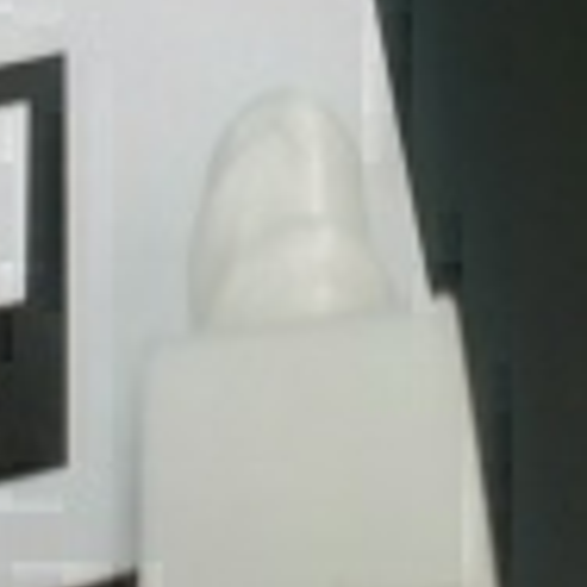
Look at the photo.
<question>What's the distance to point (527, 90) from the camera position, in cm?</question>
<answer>15.1 cm</answer>
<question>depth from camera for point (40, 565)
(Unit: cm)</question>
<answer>11.9 cm</answer>
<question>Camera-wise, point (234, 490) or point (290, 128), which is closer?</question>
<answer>point (234, 490)</answer>
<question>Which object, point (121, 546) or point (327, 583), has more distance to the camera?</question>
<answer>point (121, 546)</answer>
